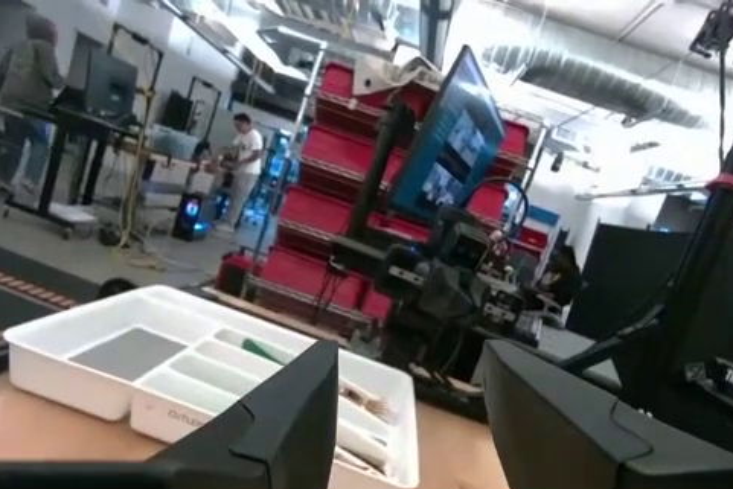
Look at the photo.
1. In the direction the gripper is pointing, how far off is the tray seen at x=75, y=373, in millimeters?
Around 268 mm
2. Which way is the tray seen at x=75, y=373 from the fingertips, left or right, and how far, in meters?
0.260 m to the left
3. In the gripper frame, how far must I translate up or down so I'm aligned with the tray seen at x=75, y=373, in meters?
0.163 m down
